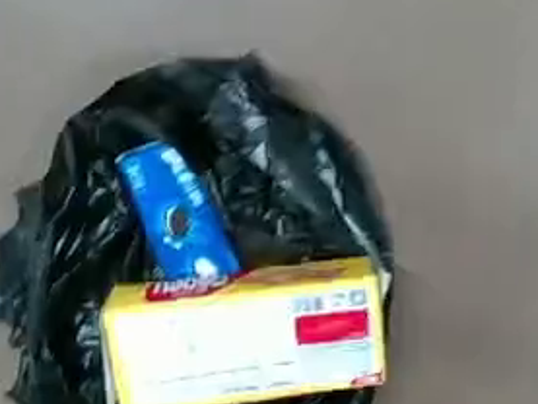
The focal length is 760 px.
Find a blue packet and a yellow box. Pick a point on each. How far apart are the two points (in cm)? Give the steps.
Blue packet: pixel (183, 226), depth ≈ 55.8 cm
Yellow box: pixel (269, 333), depth ≈ 55.2 cm
Difference in the image plane ≈ 10.1 cm
Depth difference = 55.8 − 55.2 = 0.6 cm
Total distance = √(difference in the image plane² + depth difference²) = √(10.1² + 0.6²) = 10.1 cm
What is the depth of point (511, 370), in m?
0.659
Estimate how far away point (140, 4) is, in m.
0.581
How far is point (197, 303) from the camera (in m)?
0.540
